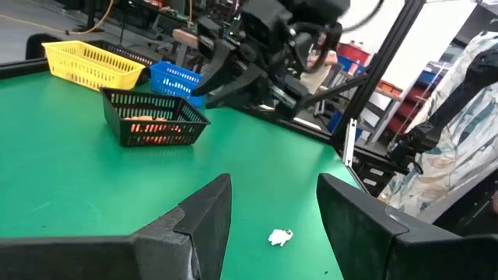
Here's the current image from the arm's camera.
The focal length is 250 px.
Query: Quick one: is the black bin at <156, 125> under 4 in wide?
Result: no
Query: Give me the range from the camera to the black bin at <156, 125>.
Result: approximately 40.5 cm
